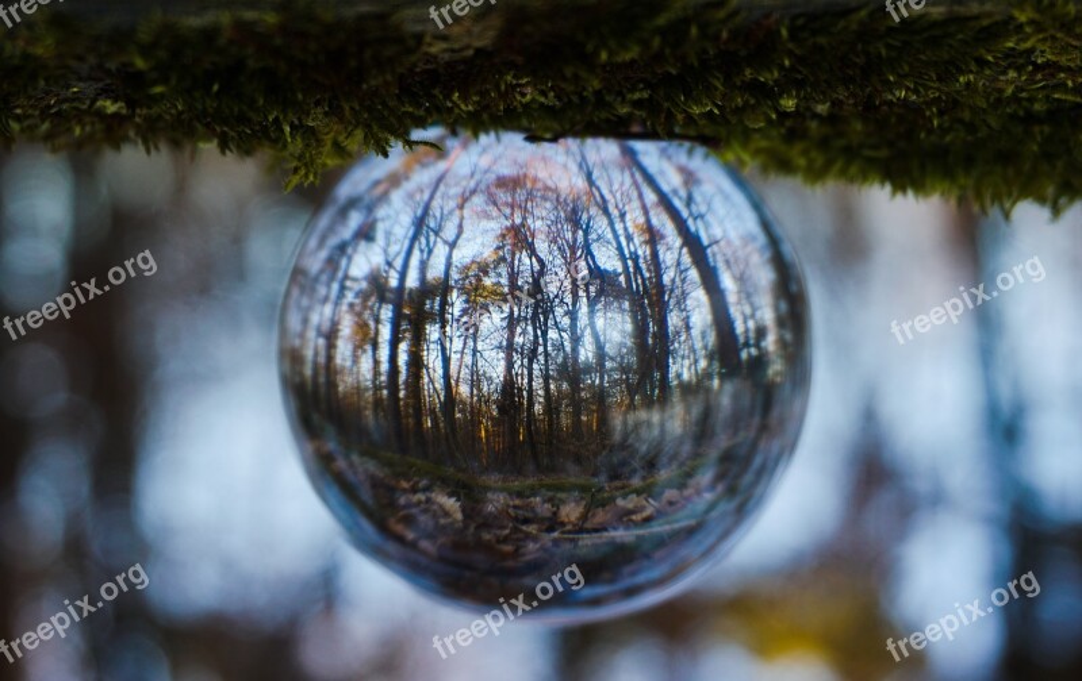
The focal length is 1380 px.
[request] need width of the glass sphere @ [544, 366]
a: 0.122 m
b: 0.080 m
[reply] b
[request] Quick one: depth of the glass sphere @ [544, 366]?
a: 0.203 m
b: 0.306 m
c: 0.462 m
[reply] a
